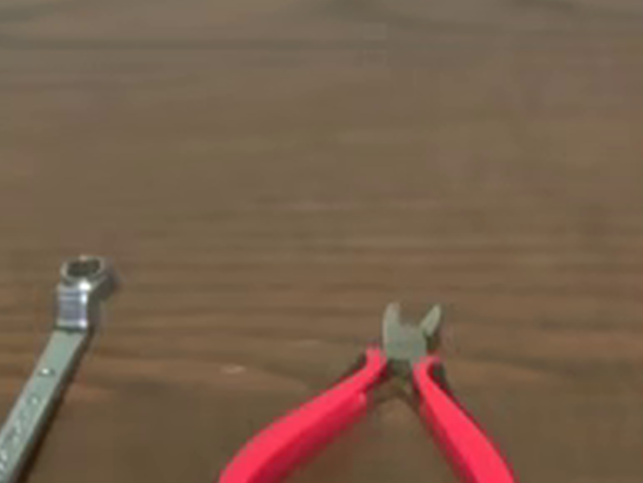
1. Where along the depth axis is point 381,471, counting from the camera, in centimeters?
About 30.4 cm.
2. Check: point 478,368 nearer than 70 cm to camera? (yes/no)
Yes.
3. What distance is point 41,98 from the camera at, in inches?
About 19.1 in.
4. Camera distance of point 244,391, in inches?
About 13.1 in.
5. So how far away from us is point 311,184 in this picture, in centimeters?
About 41.4 cm.
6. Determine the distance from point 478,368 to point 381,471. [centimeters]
About 4.9 cm.
